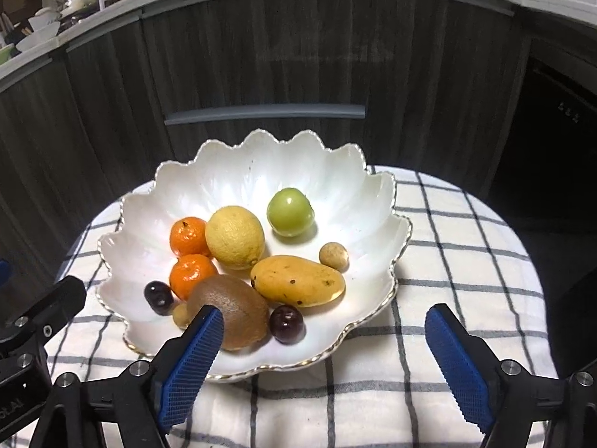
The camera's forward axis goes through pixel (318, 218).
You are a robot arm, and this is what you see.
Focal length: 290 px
(1) Report x, y, z in m for the lemon, relative to the camera, with axes x right, y down, z forward.
Solution: [-0.078, 0.002, 0.247]
(2) Write the position of the kiwi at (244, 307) relative to the camera as x, y, z, in m, using the axes x right, y down, z forward.
Solution: [-0.057, 0.058, 0.198]
